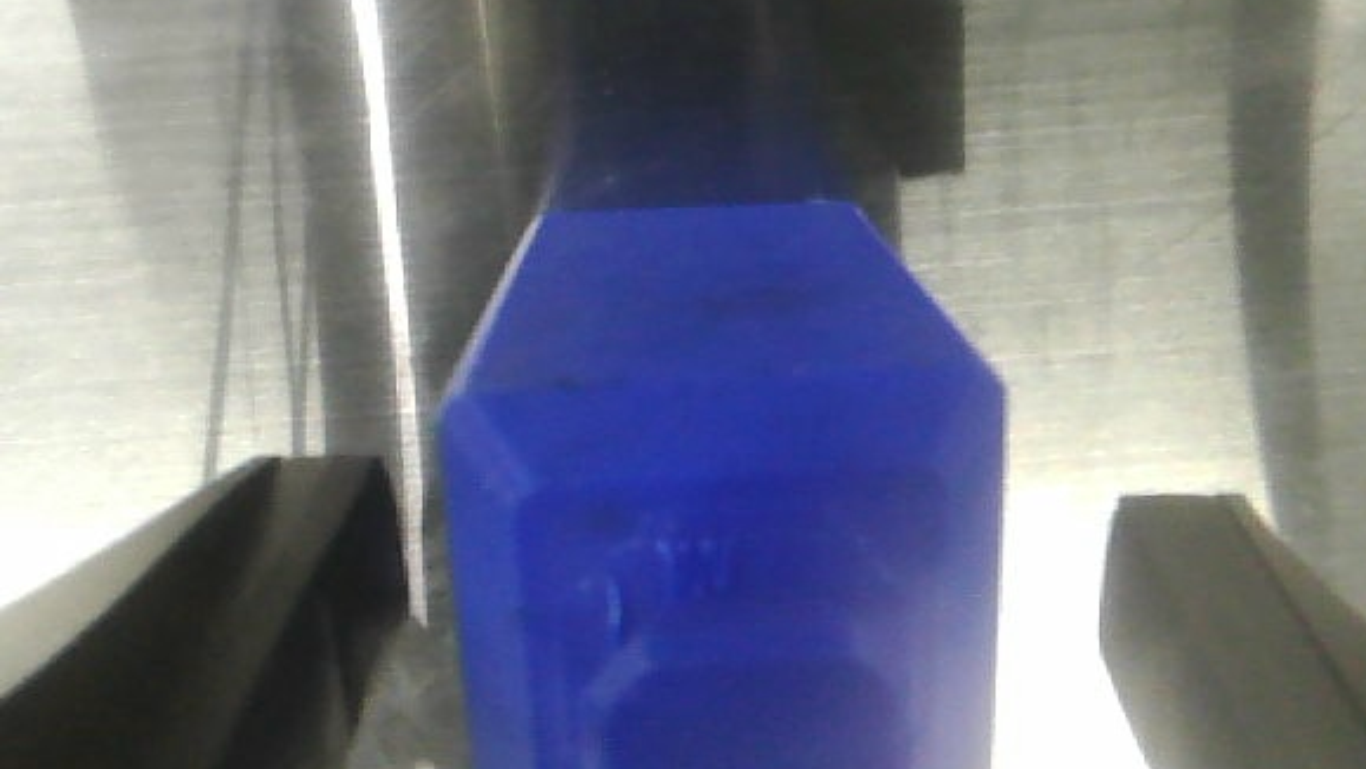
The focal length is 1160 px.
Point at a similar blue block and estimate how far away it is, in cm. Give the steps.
Location: (720, 430)
Endpoints: (453, 567), (995, 548)
Span in pixels = √((995 - 453)² + (567 - 548)²) = 542 px
Actual span ≈ 4.3 cm
Depth = focal length · actual span / span in pixels = 1160 · 4.3 / 542 = 9.2 cm
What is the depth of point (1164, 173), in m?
0.150
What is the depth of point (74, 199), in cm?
14.1
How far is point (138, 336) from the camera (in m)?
0.147
